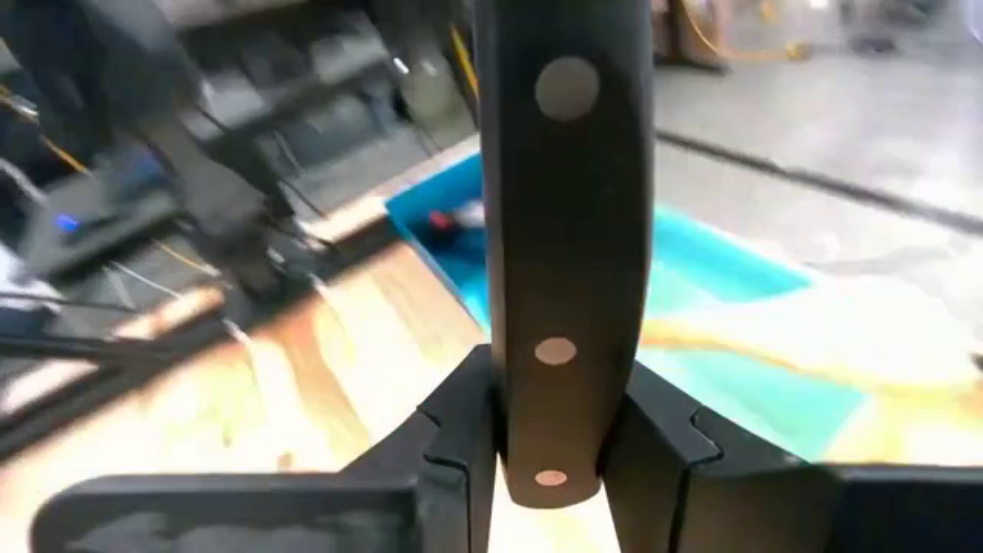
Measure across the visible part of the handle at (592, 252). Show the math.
Physical span: about 2.0 cm
Edge pixels: (489, 254), (650, 251)
Span in pixels = sqrt((650 - 489)^2 + (254 - 251)^2) = 161 px
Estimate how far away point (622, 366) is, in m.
0.072
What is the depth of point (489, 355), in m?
0.099
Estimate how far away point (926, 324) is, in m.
0.246
